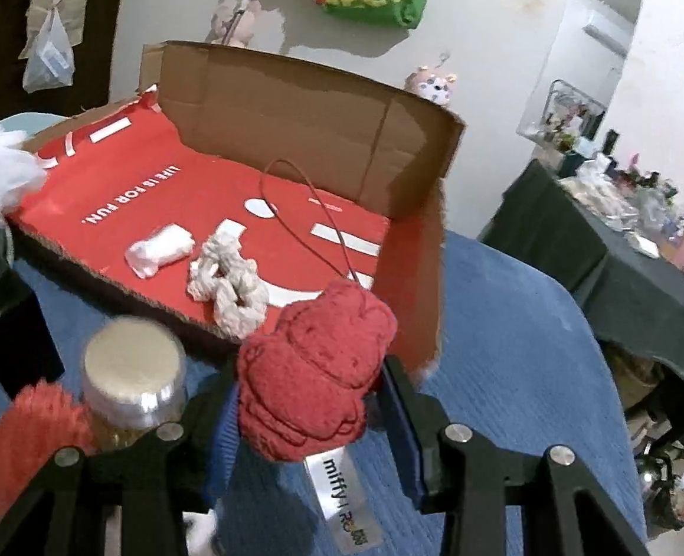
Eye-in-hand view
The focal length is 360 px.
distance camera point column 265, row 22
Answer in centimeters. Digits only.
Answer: 105.6
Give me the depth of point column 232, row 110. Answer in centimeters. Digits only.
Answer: 36.9
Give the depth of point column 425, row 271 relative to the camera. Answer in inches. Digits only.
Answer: 9.7
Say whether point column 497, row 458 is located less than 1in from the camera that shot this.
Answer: no
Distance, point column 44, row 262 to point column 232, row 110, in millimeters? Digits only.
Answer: 265
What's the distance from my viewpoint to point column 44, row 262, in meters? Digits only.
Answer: 0.204
